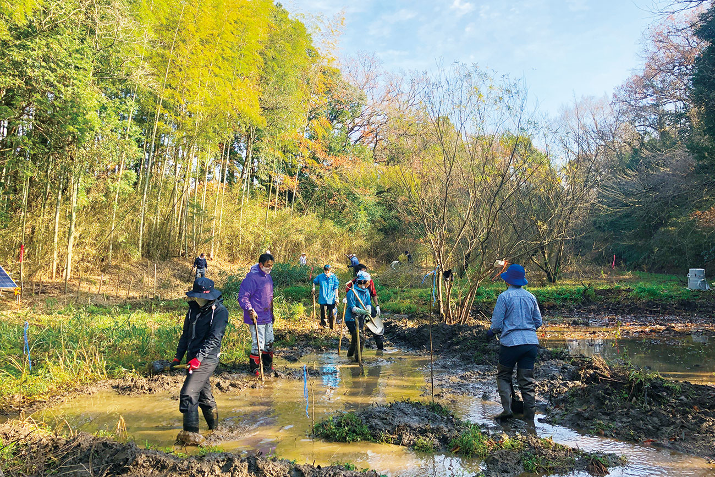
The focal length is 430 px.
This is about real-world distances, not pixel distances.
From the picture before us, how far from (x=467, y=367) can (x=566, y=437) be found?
2.75 meters

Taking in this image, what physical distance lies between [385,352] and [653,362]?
14.7ft

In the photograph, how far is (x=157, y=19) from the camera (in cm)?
1180

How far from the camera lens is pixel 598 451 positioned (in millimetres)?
3818

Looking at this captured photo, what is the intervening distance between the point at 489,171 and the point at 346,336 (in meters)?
4.76

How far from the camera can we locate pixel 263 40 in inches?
688

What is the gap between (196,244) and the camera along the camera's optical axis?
16.8 meters

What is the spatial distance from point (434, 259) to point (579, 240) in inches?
649

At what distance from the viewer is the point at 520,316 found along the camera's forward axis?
15.7ft

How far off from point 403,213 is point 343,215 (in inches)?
560

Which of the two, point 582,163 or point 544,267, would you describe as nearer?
point 582,163

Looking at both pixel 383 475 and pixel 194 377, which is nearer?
pixel 383 475

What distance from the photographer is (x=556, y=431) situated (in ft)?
14.7

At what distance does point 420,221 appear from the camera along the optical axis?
987 cm

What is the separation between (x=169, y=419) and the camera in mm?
4816

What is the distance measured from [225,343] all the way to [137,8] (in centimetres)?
896

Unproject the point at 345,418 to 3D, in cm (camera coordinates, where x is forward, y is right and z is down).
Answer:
(446, -12, 186)

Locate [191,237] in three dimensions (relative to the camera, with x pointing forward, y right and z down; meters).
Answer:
(16.91, -6.51, -0.02)

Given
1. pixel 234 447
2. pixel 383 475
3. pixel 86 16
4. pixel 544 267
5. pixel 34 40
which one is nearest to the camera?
pixel 383 475

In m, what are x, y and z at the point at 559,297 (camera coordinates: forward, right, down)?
(13.55, 6.32, 1.86)

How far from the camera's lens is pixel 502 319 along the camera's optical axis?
490 cm

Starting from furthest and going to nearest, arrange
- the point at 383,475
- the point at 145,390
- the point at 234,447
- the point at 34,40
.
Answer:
the point at 34,40
the point at 145,390
the point at 234,447
the point at 383,475

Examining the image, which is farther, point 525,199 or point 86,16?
point 525,199
